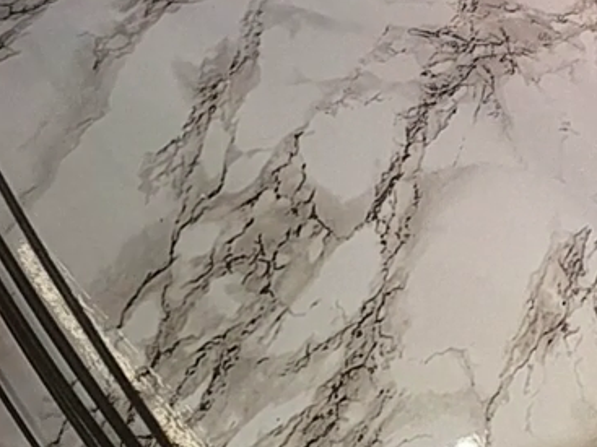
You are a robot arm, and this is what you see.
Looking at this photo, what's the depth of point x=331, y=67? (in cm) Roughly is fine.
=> 28cm
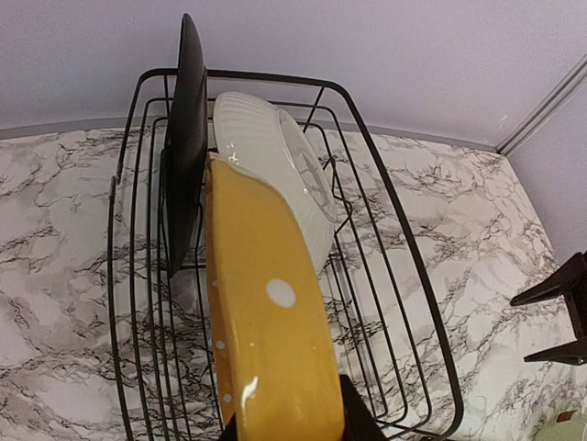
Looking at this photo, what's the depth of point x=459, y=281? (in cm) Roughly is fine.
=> 42cm
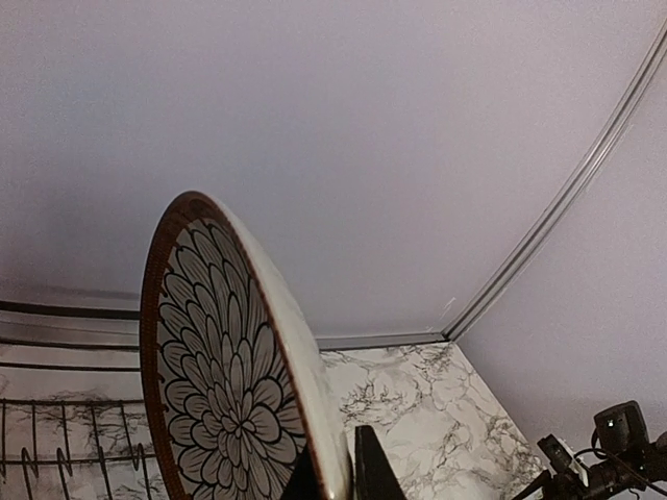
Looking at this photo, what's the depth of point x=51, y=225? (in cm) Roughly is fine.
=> 24cm
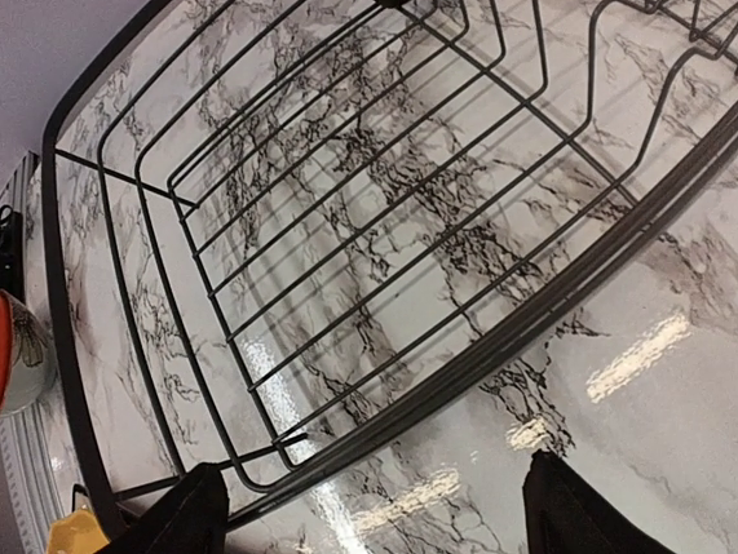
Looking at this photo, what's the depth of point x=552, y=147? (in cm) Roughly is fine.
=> 20cm
